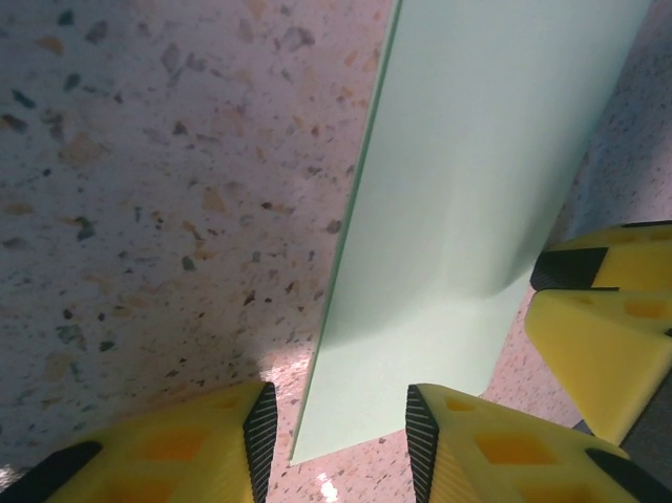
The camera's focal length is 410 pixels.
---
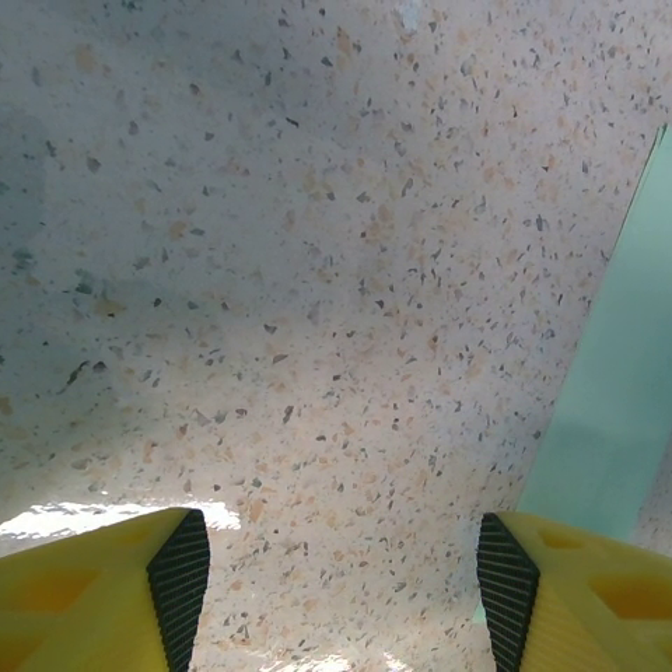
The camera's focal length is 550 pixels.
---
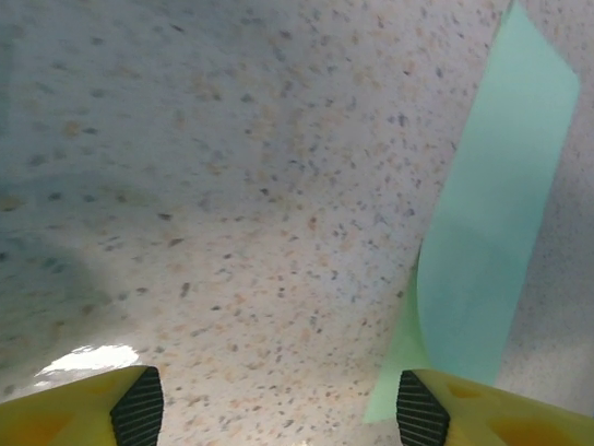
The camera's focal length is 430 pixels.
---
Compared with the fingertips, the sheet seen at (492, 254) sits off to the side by 0.116 m right.
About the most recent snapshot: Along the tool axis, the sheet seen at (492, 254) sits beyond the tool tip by 0.135 m.
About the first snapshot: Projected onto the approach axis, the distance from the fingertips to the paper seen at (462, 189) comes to 0.037 m.
